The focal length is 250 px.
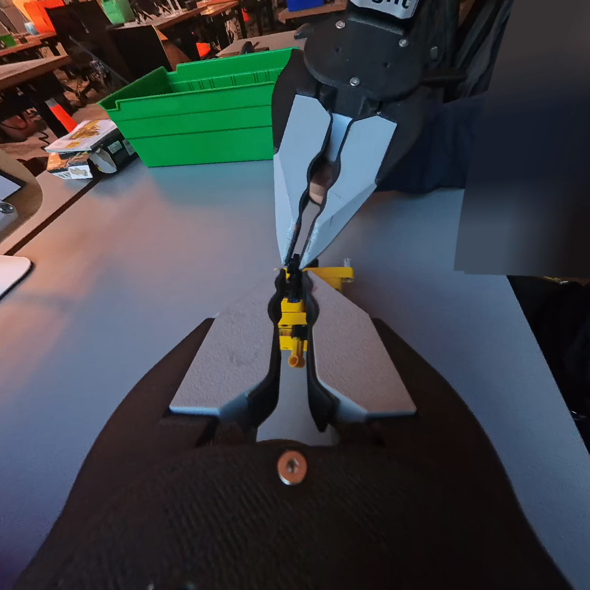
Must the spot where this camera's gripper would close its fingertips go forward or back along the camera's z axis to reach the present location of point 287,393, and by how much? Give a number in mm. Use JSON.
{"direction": "forward", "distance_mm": 28}

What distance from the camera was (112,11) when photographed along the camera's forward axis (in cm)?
342.2

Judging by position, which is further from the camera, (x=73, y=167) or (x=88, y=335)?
(x=73, y=167)

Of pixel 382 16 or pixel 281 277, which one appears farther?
pixel 382 16

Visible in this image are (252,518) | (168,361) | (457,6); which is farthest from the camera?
(457,6)

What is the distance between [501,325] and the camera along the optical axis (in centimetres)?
19.0

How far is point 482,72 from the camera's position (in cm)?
79.0

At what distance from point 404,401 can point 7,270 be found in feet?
1.520

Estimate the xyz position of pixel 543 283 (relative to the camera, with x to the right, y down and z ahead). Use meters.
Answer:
(0.364, -0.016, 0.362)

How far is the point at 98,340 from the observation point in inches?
9.09

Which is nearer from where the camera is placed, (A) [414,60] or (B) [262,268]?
(A) [414,60]

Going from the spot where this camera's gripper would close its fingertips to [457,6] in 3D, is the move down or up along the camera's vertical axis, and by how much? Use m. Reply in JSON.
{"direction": "up", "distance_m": 0.868}

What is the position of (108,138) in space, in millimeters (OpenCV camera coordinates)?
(-330, -277, 437)

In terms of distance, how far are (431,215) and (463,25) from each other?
1.174 meters

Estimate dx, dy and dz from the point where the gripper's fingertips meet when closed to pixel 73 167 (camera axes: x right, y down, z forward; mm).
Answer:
(-371, -198, 263)

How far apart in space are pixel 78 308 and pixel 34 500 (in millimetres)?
165

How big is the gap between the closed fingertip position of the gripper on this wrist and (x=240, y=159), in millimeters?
350

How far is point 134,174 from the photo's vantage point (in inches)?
17.56

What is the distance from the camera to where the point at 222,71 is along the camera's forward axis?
0.475 m

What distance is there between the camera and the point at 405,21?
148mm

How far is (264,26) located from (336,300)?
231.21 inches

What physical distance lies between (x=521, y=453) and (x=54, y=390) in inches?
13.26

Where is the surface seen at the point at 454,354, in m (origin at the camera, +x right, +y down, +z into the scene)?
(0.117, 0.044, 0.182)

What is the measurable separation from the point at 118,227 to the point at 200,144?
0.185m

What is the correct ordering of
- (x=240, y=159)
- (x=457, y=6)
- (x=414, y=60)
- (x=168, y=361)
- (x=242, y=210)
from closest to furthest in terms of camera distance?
(x=168, y=361) → (x=414, y=60) → (x=242, y=210) → (x=240, y=159) → (x=457, y=6)

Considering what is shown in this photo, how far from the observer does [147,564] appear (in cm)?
3.9

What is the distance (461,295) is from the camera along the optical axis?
0.211m
